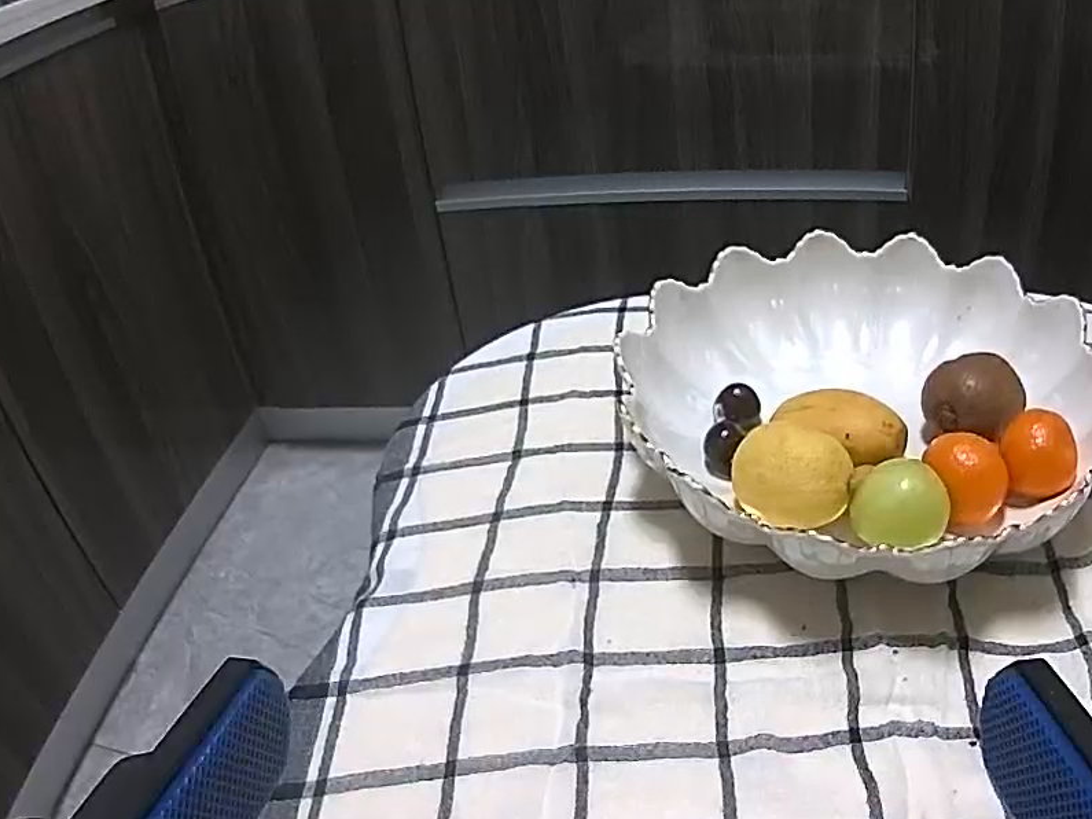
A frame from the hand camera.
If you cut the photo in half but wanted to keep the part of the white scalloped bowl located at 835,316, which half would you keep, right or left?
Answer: right
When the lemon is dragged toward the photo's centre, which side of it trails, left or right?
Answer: right
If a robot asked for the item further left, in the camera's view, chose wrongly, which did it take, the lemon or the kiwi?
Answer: the kiwi
